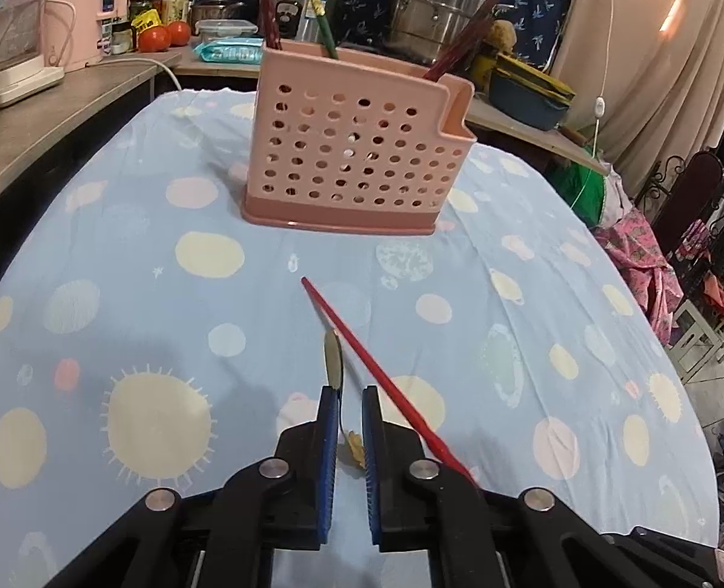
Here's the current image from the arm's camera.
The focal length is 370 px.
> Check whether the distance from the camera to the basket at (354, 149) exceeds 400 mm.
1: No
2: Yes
1
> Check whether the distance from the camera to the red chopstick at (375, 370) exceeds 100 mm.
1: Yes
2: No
1
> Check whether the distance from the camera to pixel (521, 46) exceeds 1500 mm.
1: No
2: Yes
1
